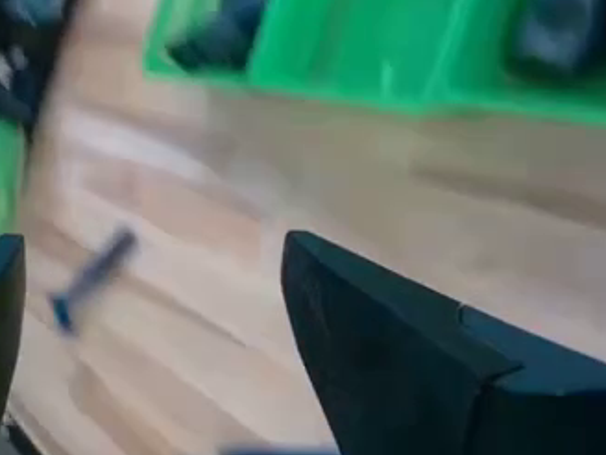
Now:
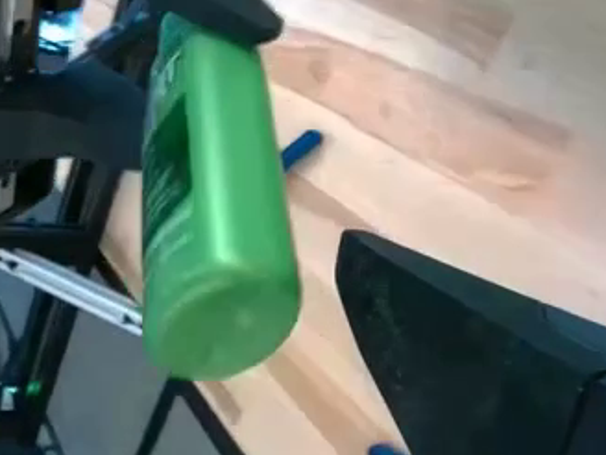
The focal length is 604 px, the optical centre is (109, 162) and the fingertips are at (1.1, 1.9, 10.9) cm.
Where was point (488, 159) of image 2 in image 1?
[229, 237]
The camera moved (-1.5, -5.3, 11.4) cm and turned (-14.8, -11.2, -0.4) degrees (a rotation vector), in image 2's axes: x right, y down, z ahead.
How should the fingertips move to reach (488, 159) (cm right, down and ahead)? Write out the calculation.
In image 1: (229, 237)
Lens distortion: small
Corrected for the turn = (229, 237) rotated by (14.8, 11.2, 0.4) degrees = (359, 81)
Disparity in x = 359 - 488 = -129 px
Pixels from centre = 359 - 109 = 250 px
Depth = (focal length * move right - pixels from centre * move ahead) / disparity = (604 * (-1.5) - 250 * 11.4) / (-129) = (-906 - 2850) / (-129) = -3756 / (-129) = 29.1 cm
Right of the camera: about 18.5 cm
Down from the camera: about -0.1 cm
From the fingertips = (right, down, depth) - fingertips = (18.5, -0.1, 29.1) - (1.1, 1.9, 10.9) = (17.4, -2.0, 18.2) cm
Would the fingertips close on that exact spot? no
